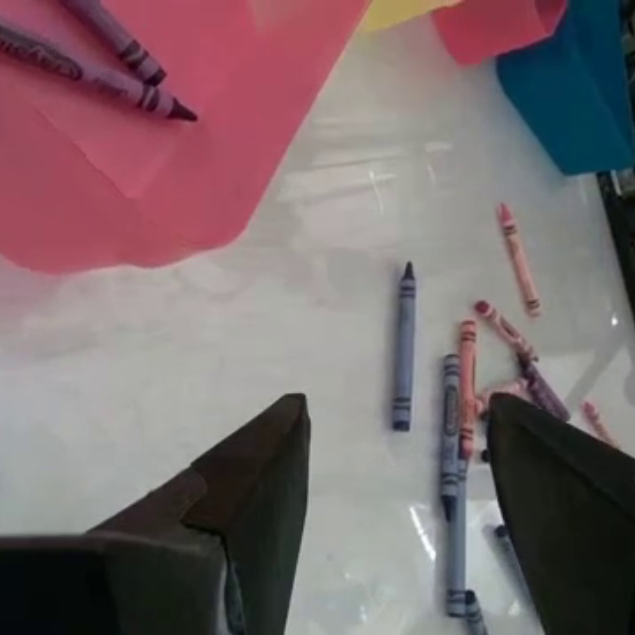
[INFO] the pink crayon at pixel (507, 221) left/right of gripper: right
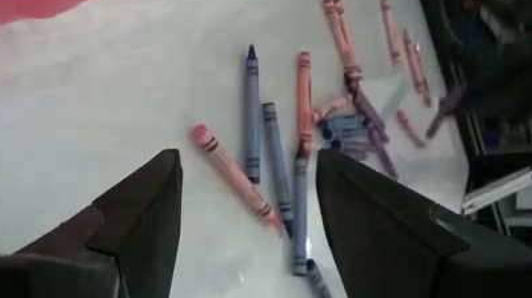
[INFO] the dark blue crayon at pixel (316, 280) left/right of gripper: right
